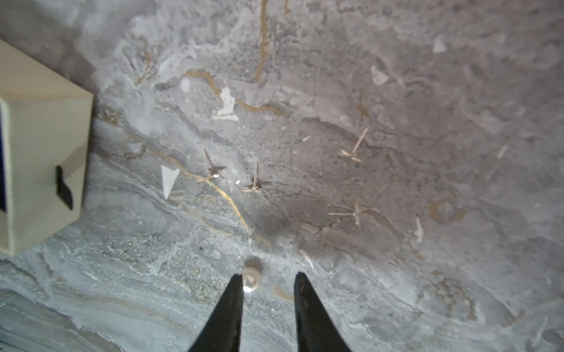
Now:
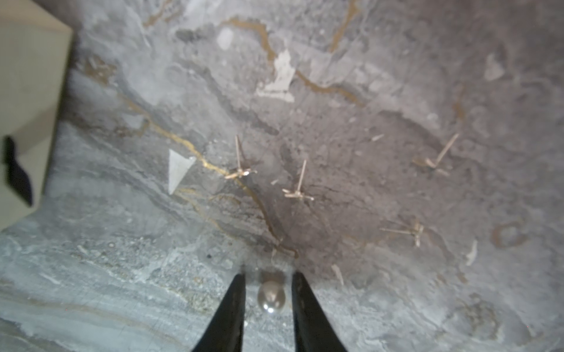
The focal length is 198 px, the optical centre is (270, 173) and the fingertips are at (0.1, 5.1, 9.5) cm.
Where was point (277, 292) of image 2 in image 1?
[255, 276]
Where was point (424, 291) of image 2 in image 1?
[387, 271]
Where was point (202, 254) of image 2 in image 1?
[196, 246]
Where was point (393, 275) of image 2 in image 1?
[354, 256]
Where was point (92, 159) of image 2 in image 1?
[111, 178]
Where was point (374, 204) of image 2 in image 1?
[319, 193]
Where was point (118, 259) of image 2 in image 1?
[136, 255]
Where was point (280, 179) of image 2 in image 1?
[241, 179]
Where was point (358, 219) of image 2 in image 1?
[310, 206]
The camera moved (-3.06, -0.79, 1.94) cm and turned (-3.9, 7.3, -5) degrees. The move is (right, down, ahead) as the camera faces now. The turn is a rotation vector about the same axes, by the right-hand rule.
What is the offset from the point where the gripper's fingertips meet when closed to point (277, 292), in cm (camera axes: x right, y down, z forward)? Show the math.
Same point in image 1: (255, 276)
Lens distortion: small
Without the rotation = (255, 276) rotated by (3.9, -7.3, 5) degrees = (222, 259)
Disparity in x = 222 − 277 = -55 px
Pixels from centre = 222 − 270 = -48 px
Depth = (focal length × move right − pixels from centre × move ahead) / disparity = (198 × (-3.06) − (-48) × 1.94) / (-55) = (-605.88 − (-93.12)) / (-55) = -512.76 / (-55) = 9.3 cm
Right of the camera ≈ 0.3 cm
Down from the camera ≈ 5.3 cm
Offset = (right, down, depth) − fingertips = (0.3, 5.3, 9.3) − (0.1, 5.1, 9.5) = (0.2, 0.2, -0.2) cm
Between the fingers? yes
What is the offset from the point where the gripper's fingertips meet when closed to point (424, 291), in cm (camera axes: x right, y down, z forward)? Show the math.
Same point in image 1: (387, 271)
Lens distortion: small
Without the rotation = (387, 271) rotated by (3.9, -7.3, 5) degrees = (345, 257)
Disparity in x = 345 − 424 = -79 px
Pixels from centre = 345 − 270 = 75 px
Depth = (focal length × move right − pixels from centre × move ahead) / disparity = (198 × (-3.06) − 75 × 1.94) / (-79) = (-605.88 − 145.5) / (-79) = -751.38 / (-79) = 9.5 cm
Right of the camera ≈ 7.4 cm
Down from the camera ≈ 5.3 cm
Offset = (right, down, depth) − fingertips = (7.4, 5.3, 9.5) − (0.1, 5.1, 9.5) = (7.3, 0.2, 0.0) cm
Between the fingers? no
